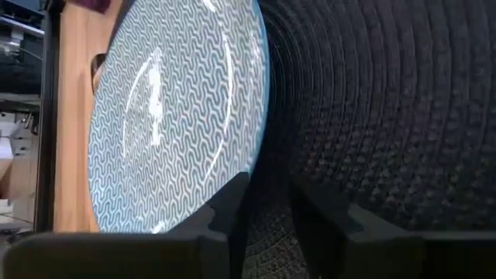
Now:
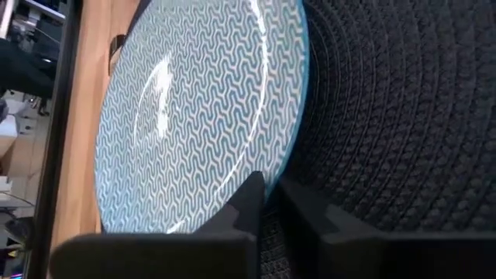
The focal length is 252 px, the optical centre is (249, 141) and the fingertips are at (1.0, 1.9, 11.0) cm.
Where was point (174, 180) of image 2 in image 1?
[162, 185]
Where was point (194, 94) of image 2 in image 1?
[174, 101]
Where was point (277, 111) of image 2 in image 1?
[246, 118]
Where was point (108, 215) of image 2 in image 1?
[103, 220]
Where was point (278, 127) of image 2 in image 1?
[247, 133]
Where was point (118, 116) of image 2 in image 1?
[108, 124]
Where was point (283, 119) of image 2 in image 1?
[250, 126]
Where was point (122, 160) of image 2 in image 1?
[114, 167]
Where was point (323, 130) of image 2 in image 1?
[292, 130]
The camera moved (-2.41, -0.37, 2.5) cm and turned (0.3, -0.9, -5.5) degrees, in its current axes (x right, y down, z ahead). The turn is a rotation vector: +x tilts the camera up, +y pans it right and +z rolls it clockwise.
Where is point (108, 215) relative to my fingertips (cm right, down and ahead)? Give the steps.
Same point in image 1: (103, 220)
Lens distortion: small
Corrected for the turn = (103, 220) rotated by (-0.3, 0.9, 5.5) degrees = (101, 207)
Disparity in y = 207 - 215 = -8 px, too small to triangulate
Estimated depth ≈ 19.1 cm
Right of the camera ≈ -10.9 cm
Down from the camera ≈ 5.6 cm
From the fingertips = (right, down, depth) - fingertips = (-10.9, 5.6, 19.1) - (1.0, 1.9, 11.0) = (-11.9, 3.7, 8.1) cm
Would the fingertips close on that exact spot? no
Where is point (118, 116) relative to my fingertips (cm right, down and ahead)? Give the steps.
Same point in image 1: (108, 124)
Lens distortion: small
Corrected for the turn = (108, 124) rotated by (-0.3, 0.9, 5.5) degrees = (115, 112)
Disparity in y = 112 - 116 = -4 px, too small to triangulate
Estimated depth ≈ 22.3 cm
Right of the camera = (x - centre x) * depth / focal length = (118 - 249) * 22.3 / 252 = -11.6 cm
Down from the camera = (y - centre y) * depth / focal length = (116 - 141) * 22.3 / 252 = -2.2 cm
From the fingertips = (right, down, depth) - fingertips = (-11.6, -2.2, 22.3) - (1.0, 1.9, 11.0) = (-12.6, -4.1, 11.3) cm
Would the fingertips close on that exact spot? no
